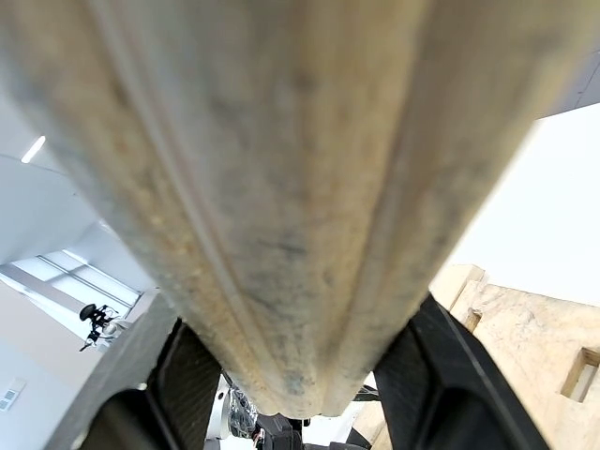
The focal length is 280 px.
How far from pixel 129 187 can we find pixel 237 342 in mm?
42

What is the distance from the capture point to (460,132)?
0.038 metres

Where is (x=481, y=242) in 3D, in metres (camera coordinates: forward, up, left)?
(0.357, 0.000, -0.230)

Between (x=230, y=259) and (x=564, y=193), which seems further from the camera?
(x=564, y=193)

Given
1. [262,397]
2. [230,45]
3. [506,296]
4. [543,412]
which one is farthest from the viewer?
[506,296]

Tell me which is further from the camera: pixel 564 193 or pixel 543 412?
pixel 564 193

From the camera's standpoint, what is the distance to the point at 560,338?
0.215m

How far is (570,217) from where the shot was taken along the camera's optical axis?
0.290 m

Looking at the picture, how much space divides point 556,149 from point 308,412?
437 millimetres

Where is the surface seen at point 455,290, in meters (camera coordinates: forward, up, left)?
(0.316, -0.053, -0.174)

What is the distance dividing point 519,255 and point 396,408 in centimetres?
32.4

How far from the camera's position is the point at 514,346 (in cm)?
23.6

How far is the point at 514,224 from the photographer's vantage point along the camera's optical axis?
33.6cm

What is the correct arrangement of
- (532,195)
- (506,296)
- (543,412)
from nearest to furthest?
(543,412) → (506,296) → (532,195)

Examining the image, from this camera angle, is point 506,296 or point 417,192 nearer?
point 417,192

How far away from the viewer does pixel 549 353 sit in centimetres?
21.4

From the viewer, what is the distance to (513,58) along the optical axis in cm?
3.5

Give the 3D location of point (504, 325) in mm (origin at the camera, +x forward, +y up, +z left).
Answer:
(251, -74, -182)

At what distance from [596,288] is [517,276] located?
0.065 meters

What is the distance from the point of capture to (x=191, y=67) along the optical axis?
0.115 feet

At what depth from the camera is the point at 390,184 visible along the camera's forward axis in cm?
4.3

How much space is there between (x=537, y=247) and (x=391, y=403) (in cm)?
32.5

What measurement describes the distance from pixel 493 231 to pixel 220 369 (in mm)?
384
